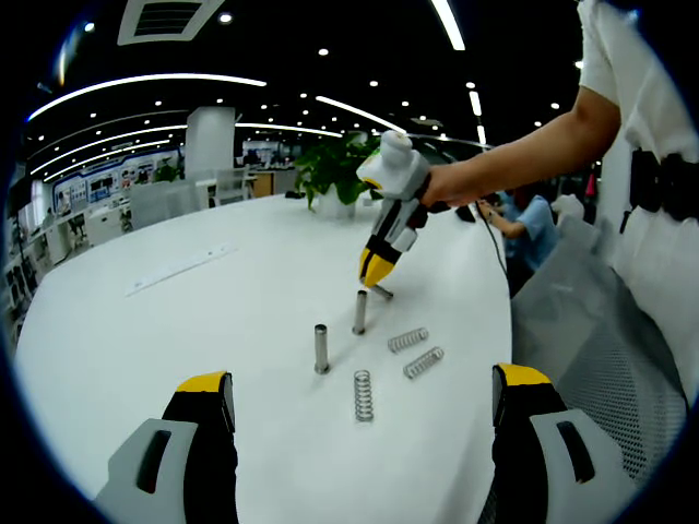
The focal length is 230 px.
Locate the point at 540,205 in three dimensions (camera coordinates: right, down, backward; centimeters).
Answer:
(84.9, -28.4, -81.2)

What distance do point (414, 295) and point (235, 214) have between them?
0.771 metres

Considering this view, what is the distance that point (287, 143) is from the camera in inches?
221.56

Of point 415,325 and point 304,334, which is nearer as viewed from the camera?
point 304,334

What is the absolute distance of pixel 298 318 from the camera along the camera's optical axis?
0.994 feet

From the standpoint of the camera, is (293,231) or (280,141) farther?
(280,141)

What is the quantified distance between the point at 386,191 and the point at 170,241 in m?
0.649

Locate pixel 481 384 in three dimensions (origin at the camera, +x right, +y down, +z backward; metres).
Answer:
(0.137, 0.133, -0.209)

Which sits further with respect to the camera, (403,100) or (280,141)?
(280,141)

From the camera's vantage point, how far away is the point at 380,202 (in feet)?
3.828

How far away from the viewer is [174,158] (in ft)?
12.650

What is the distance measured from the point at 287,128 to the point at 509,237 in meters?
6.438

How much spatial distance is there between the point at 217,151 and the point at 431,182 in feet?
19.609

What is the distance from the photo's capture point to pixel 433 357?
247 millimetres

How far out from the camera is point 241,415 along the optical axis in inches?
6.28

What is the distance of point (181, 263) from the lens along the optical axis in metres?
0.408

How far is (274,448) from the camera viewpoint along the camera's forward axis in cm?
13.8

